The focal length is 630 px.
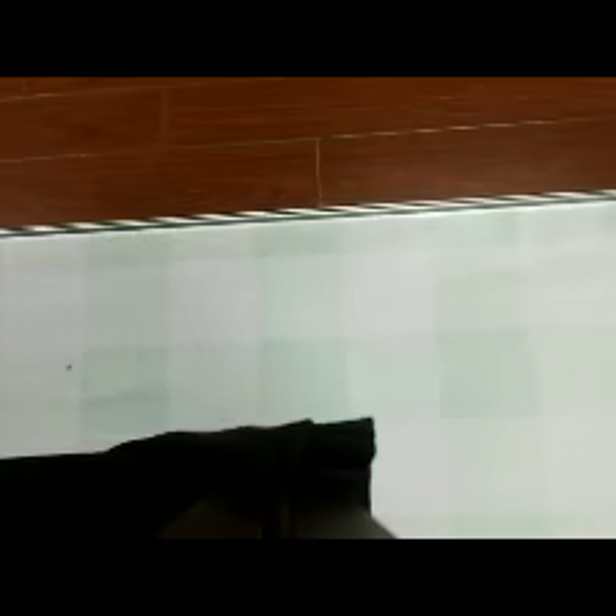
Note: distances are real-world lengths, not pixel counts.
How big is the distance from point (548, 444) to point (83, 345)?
21.5 centimetres

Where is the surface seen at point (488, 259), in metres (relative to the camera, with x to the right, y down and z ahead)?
(0.104, -0.039, 0.298)

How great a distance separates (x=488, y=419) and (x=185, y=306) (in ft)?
0.485

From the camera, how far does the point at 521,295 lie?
0.960ft

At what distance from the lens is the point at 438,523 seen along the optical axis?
26.9 centimetres

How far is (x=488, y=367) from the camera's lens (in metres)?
0.285

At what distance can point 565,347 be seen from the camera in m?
0.286

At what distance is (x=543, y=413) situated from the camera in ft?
0.916

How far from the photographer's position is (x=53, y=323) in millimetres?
302

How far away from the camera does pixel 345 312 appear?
295mm

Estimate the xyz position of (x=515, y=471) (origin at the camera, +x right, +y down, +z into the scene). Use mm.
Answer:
(107, 56, 274)

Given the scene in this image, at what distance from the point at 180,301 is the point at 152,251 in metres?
0.030

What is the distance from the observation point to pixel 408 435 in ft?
0.918

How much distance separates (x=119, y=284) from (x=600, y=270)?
22.7 centimetres

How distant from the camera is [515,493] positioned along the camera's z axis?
27.1 cm

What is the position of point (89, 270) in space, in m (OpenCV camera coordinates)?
(-0.087, -0.035, 0.308)

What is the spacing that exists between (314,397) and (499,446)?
83mm

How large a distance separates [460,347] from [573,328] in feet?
0.170
